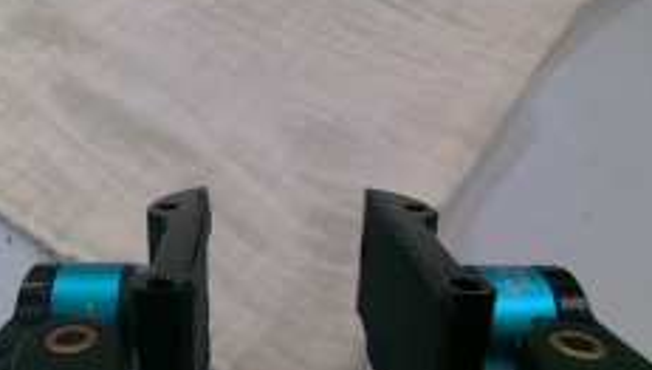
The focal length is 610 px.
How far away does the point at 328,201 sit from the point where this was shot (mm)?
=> 170
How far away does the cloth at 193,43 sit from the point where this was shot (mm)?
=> 203
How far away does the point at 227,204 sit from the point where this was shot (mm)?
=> 166
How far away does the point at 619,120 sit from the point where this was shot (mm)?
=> 202
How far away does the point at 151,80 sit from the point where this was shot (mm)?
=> 191
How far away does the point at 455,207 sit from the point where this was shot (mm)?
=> 174
